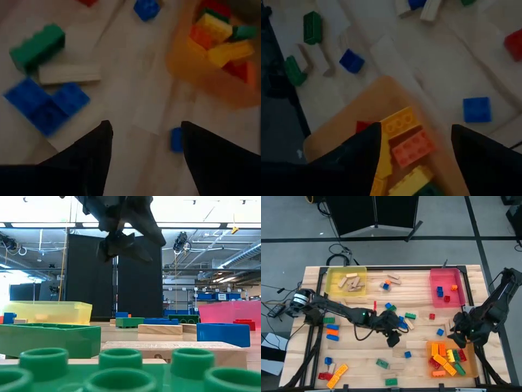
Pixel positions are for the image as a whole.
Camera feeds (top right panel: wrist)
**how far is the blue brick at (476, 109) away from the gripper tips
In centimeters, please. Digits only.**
14.8

